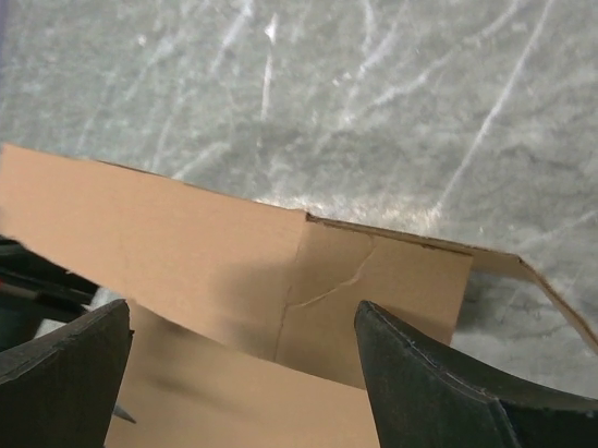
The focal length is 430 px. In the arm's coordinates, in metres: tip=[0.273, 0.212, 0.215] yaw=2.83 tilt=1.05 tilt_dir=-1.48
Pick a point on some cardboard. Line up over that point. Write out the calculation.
Cardboard: pixel (243, 392)
Going straight down, the gripper lands at: (273, 309)
Gap right in the picture ≈ -0.147 m
Gap up in the picture ≈ -0.091 m
Picture right, in the arm's axes = (cos(yaw), sin(yaw)) = (cos(2.83), sin(2.83)) = (-0.952, 0.307)
Picture up, in the arm's axes = (-sin(yaw), cos(yaw)) = (-0.307, -0.952)
Move = gap right * picture right + gap up * picture up = -0.147 * (-0.952, 0.307) + (-0.091) * (-0.307, -0.952) = (0.168, 0.042) m
Goal = tip + move = (0.273, 0.212) + (0.168, 0.042) = (0.441, 0.254) m
Length of the move = sqrt(0.168^2 + 0.042^2) = 0.173 m
Lined up before the move (within 0.02 m)? 0.173 >= 0.02, so no
